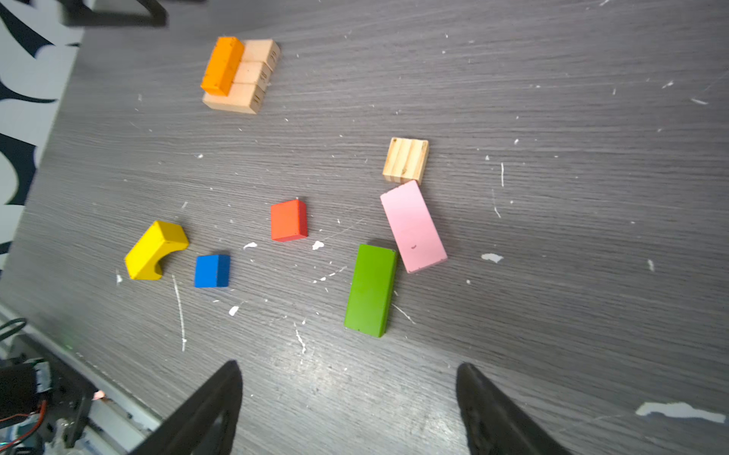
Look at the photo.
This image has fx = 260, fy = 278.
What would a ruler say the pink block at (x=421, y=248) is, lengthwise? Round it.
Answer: About 6 centimeters
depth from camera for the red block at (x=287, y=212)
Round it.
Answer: About 23 centimeters
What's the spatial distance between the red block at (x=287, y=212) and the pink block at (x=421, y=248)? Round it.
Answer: About 12 centimeters
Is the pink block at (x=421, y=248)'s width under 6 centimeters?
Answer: Yes
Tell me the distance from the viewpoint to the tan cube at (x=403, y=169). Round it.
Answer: About 19 centimeters
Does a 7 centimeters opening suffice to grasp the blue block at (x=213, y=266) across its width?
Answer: Yes
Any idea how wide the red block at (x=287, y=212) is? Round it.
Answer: About 3 centimeters
